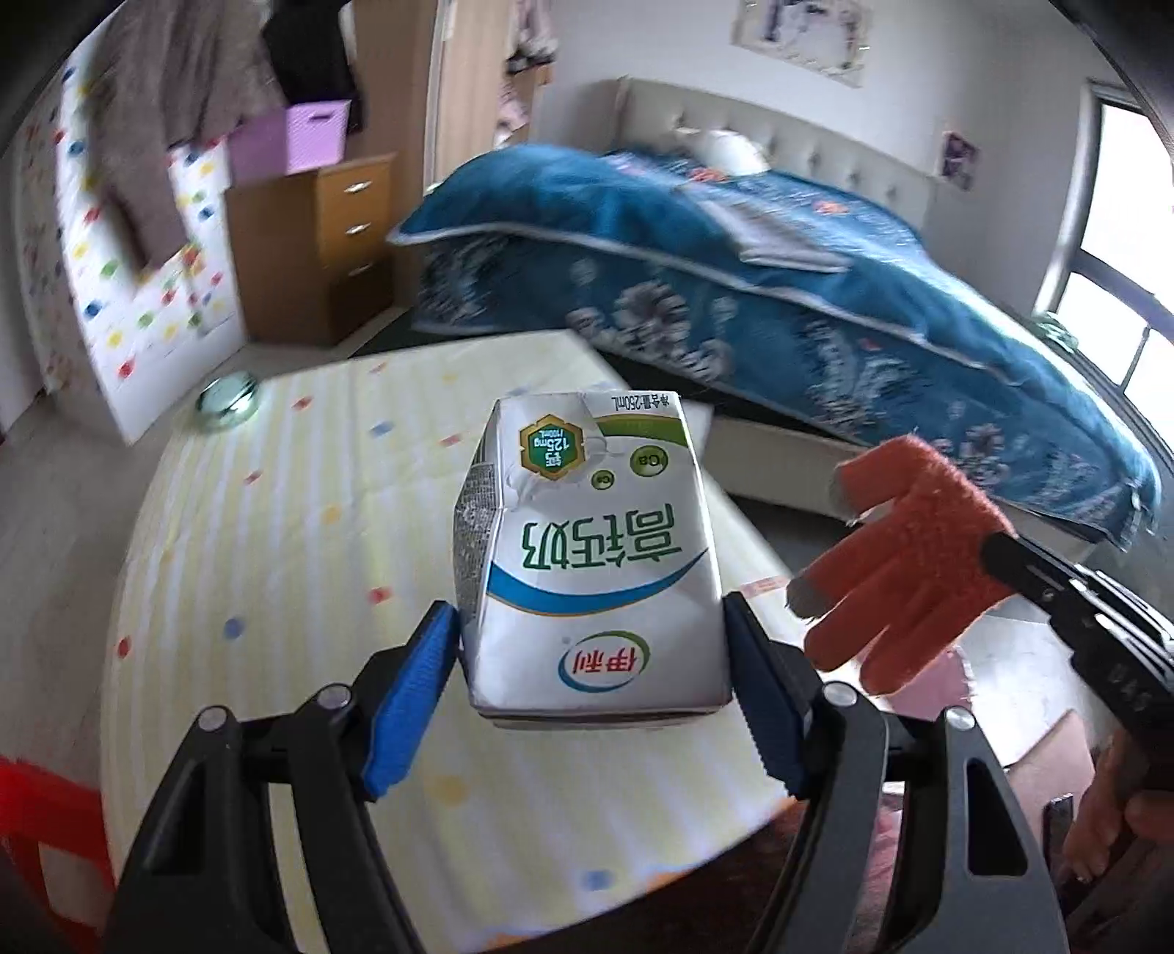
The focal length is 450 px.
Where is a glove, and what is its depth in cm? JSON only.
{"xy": [902, 565], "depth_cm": 14.6}
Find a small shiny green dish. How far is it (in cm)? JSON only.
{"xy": [229, 396], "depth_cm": 30.2}
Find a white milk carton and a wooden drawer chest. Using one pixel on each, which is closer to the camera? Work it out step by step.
White milk carton: at (594, 558), depth ≈ 11.5 cm
Wooden drawer chest: at (323, 242), depth ≈ 99.5 cm
Depths: 11.5 < 99.5
Answer: white milk carton
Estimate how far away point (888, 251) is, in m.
1.257
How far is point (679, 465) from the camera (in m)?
0.135
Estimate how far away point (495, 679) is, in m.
0.097
